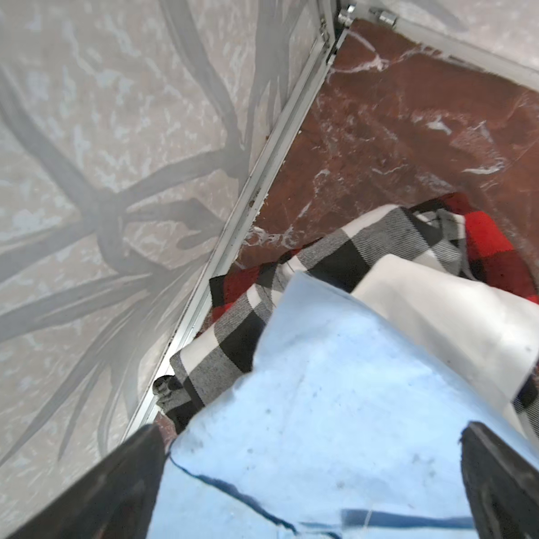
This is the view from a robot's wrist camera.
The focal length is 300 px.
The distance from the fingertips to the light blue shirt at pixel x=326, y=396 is 4.8 cm.
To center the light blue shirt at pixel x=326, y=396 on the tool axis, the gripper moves 0.7 cm to the right and 2.7 cm down.
